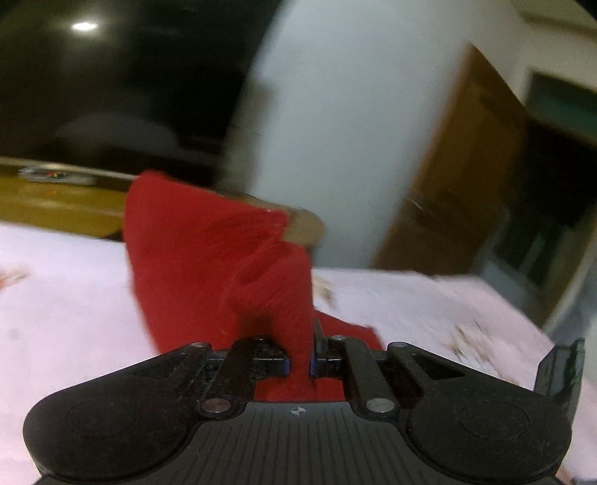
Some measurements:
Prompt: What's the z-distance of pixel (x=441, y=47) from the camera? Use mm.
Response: 1070

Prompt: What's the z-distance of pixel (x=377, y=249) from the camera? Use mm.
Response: 1607

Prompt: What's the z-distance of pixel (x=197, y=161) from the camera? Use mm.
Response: 764

